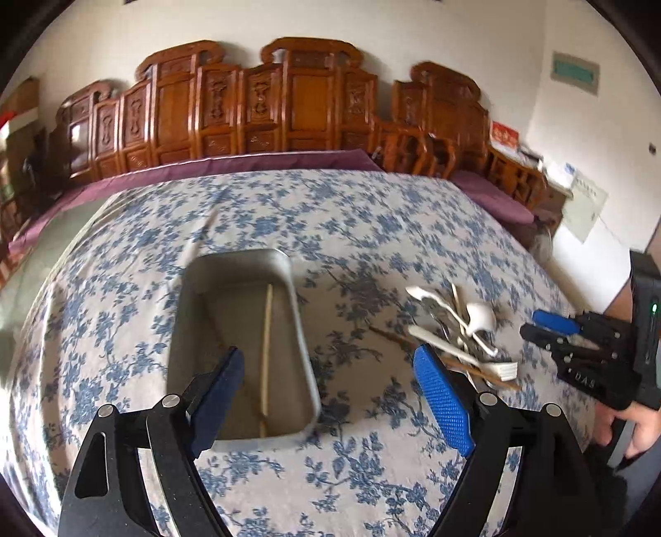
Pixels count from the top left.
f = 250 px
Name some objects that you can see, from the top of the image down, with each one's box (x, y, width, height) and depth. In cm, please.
1. carved wooden armchair: [392, 62, 155, 149]; 111.0 cm
2. purple seat cushion: [450, 171, 84, 53]; 96.7 cm
3. gray metal tray: [167, 249, 154, 202]; 29.7 cm
4. wooden chopstick: [259, 283, 14, 155]; 23.7 cm
5. white ladle: [406, 286, 93, 72]; 32.0 cm
6. white plastic fork: [407, 325, 111, 57]; 23.2 cm
7. wooden chopstick: [368, 325, 153, 66]; 27.9 cm

